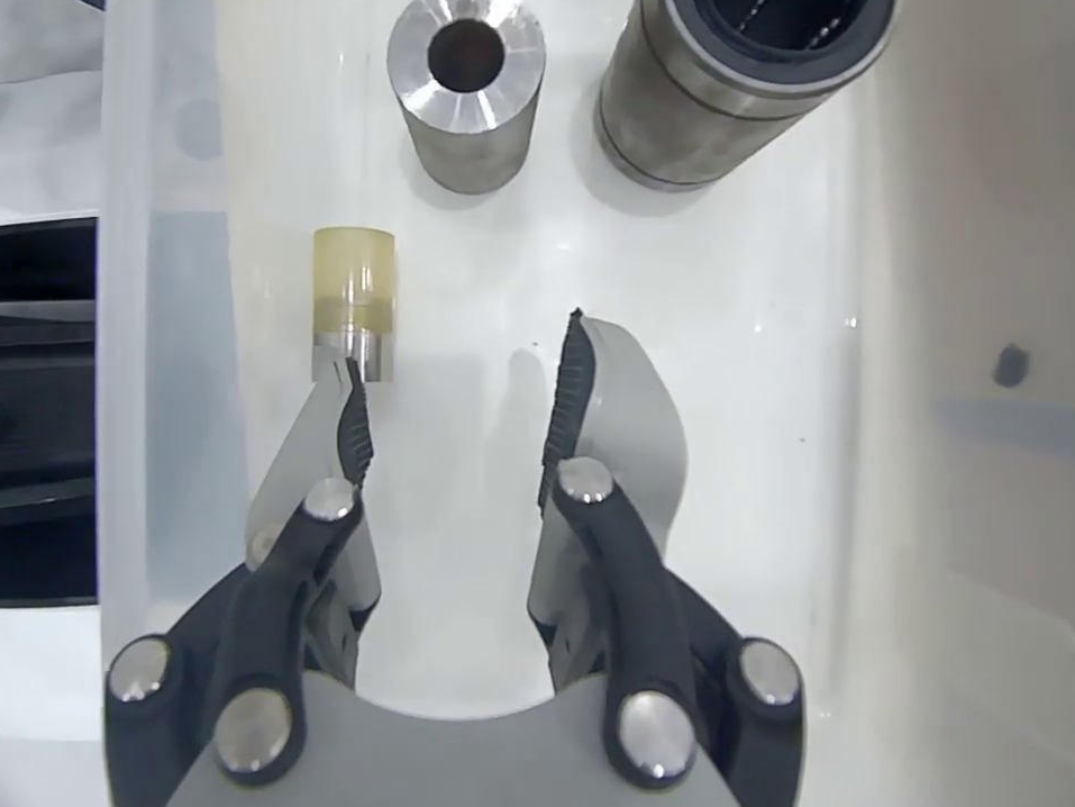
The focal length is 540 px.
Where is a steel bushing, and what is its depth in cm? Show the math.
Location: (464, 83)
Edges: (392, 86), (539, 86)
Size in the image = 539 - 392 = 147 px
Physical size ≈ 3.4 cm
Depth = focal length * physical size / size in the image = 540 * 3.4 / 147 = 12.5 cm
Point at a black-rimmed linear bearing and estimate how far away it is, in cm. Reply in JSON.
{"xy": [749, 18], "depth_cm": 13.4}
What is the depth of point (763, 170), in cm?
16.9
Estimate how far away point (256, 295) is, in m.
0.178
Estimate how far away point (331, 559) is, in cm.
7.9
